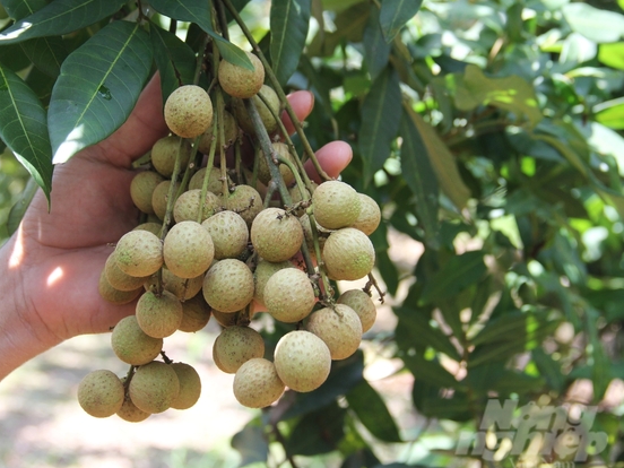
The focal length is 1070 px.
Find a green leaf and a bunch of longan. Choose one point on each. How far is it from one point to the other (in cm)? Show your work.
Green leaf: pixel (68, 13), depth ≈ 50.8 cm
Bunch of longan: pixel (234, 257), depth ≈ 50.1 cm
Offset in the image plane ≈ 14.0 cm
Depth offset = 50.8 - 50.1 = 0.7 cm
Straight-line distance = sqrt(offset in the image plane^2 + depth offset^2) = sqrt(14.0^2 + 0.7^2) = 14.0 cm
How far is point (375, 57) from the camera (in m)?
0.626
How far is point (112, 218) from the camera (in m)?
0.668
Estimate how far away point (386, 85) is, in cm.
65.0
